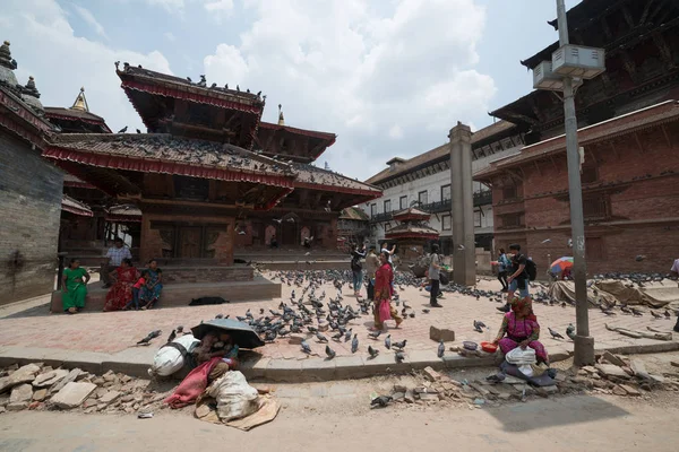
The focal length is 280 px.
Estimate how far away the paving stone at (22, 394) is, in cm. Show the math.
Opposite edges: (10, 393), (33, 393)
True size ~ 28.5 cm
Size in pixels = 33 - 10 = 23 px
Distance = focal length * true size / size in pixels = 280 * 28.5 / 23 = 347.0 cm
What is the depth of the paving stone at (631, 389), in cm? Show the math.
Opposite edges: (619, 385), (640, 393)
True size ~ 30.2 cm
Size in pixels = sqrt((640 - 619)**2 + (393 - 385)**2) = 22 px
Distance = focal length * true size / size in pixels = 280 * 30.2 / 22 = 384.4 cm
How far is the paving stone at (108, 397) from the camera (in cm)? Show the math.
Opposite edges: (100, 403), (118, 391)
True size ~ 26.4 cm
Size in pixels = sqrt((118 - 100)**2 + (403 - 391)**2) = 22 px
Distance = focal length * true size / size in pixels = 280 * 26.4 / 22 = 336.0 cm
